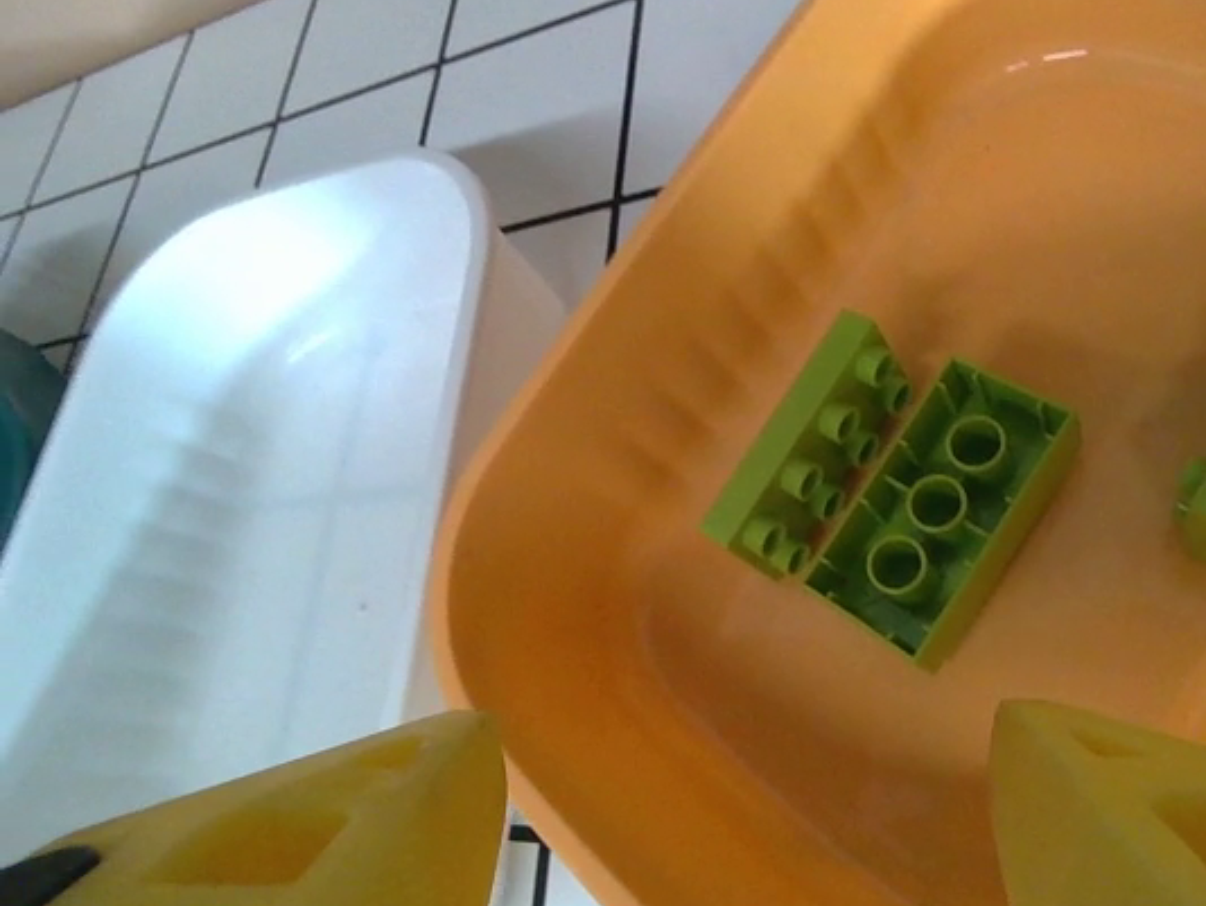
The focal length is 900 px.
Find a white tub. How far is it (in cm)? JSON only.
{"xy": [213, 572], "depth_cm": 30.9}
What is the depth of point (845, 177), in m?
0.243
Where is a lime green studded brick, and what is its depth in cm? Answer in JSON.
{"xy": [915, 556], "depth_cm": 19.8}
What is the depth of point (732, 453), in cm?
24.6
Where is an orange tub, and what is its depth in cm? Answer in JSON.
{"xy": [1067, 127], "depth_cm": 24.2}
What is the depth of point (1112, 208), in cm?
22.9
